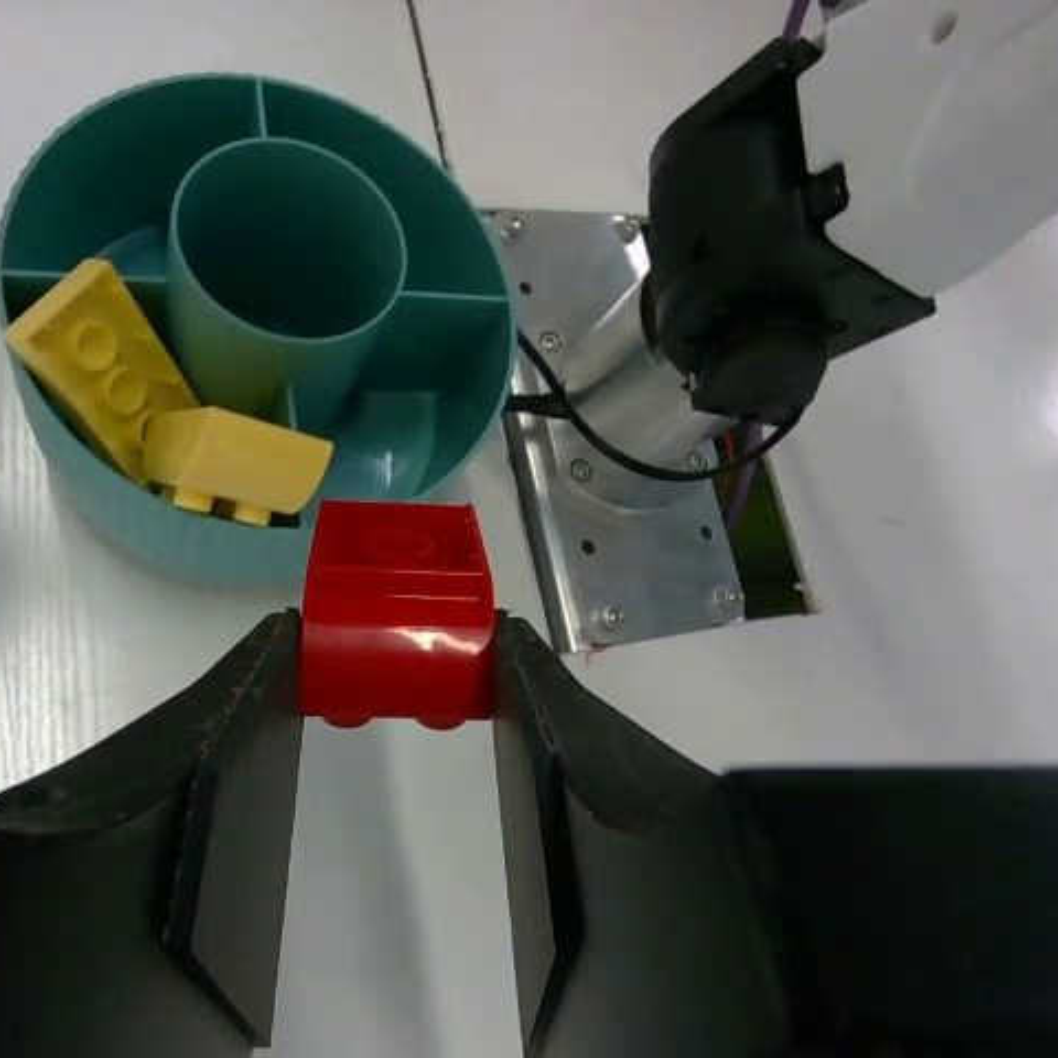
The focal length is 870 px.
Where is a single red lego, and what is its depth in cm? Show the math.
Location: (397, 605)
Edges: (303, 612), (495, 618)
Size in pixels = sqrt((495 - 303)**2 + (618 - 612)**2) = 192 px
Real size ~ 3.2 cm
Distance = focal length * real size / size in pixels = 870 * 3.2 / 192 = 14.5 cm
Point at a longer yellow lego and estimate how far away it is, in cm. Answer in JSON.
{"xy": [93, 364], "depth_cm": 22.3}
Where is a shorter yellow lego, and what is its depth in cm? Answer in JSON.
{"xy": [236, 463], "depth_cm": 20.5}
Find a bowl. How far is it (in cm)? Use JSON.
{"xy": [144, 530], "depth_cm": 23.5}
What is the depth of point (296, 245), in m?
0.267
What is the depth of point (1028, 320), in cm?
51.2
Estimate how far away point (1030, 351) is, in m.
0.504
